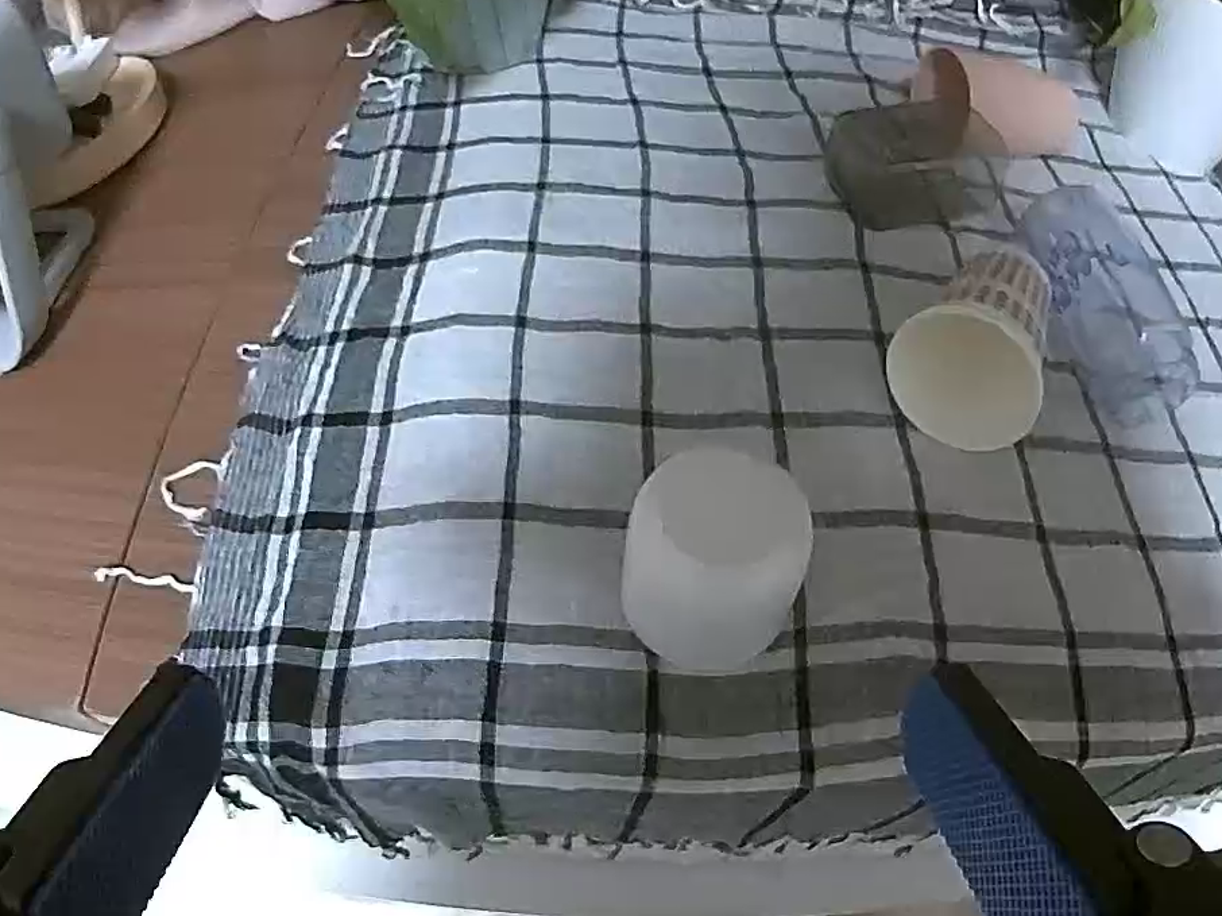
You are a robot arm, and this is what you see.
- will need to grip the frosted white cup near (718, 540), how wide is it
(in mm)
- 61 millimeters.
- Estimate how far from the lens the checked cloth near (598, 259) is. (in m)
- 0.430 meters.
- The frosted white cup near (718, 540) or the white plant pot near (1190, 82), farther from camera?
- The white plant pot.
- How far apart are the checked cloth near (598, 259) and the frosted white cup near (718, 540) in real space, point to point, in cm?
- 21.1 centimeters.
